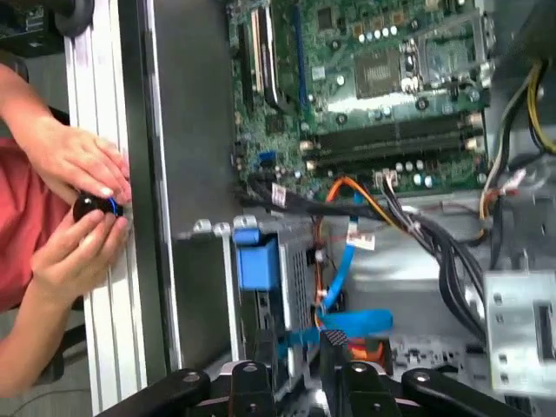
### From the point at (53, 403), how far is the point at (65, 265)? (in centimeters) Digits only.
178.1

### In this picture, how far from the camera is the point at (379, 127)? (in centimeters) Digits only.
32.7

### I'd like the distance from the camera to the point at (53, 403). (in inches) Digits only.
67.0

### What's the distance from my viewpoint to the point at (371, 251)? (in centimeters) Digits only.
35.5

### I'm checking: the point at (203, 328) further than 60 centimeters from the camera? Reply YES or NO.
NO

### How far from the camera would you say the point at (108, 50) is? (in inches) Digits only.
19.4

